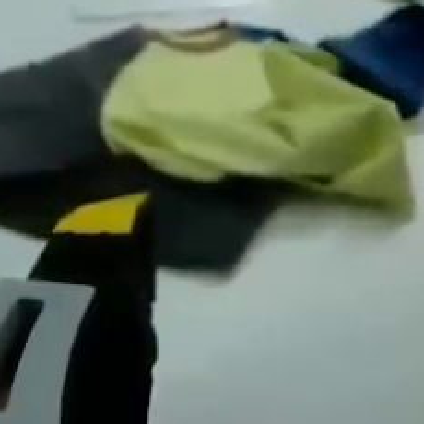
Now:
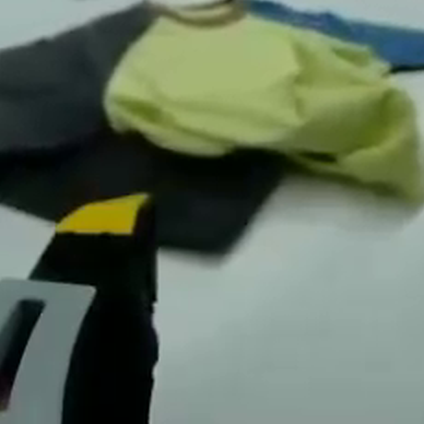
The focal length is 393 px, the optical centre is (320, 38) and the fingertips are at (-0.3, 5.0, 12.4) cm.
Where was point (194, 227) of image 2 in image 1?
[193, 243]
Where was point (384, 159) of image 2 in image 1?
[377, 175]
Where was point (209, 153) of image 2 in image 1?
[206, 179]
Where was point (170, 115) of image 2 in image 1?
[166, 138]
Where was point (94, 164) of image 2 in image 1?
[94, 186]
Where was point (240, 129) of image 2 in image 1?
[236, 155]
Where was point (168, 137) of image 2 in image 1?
[165, 161]
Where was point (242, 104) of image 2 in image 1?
[236, 128]
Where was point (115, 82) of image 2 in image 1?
[110, 104]
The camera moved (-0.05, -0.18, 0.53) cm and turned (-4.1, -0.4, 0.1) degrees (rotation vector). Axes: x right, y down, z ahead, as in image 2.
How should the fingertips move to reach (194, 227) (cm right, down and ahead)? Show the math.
In image 1: (193, 243)
Lens distortion: too large to triangulate
Estimated depth ≈ 19.5 cm
Right of the camera ≈ -7.1 cm
Down from the camera ≈ 10.7 cm
Offset = (right, down, depth) - fingertips = (-7.1, 10.7, 19.5) - (-0.3, 5.0, 12.4) = (-6.8, 5.7, 7.1) cm
If I closed now, would that point be between the fingertips? no
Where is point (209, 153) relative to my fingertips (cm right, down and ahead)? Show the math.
In image 1: (206, 179)
Lens distortion: too large to triangulate
Estimated depth ≈ 23.6 cm
Right of the camera ≈ -7.1 cm
Down from the camera ≈ 7.4 cm
Offset = (right, down, depth) - fingertips = (-7.1, 7.4, 23.6) - (-0.3, 5.0, 12.4) = (-6.8, 2.4, 11.2) cm
If I closed now, would that point be between the fingertips? no
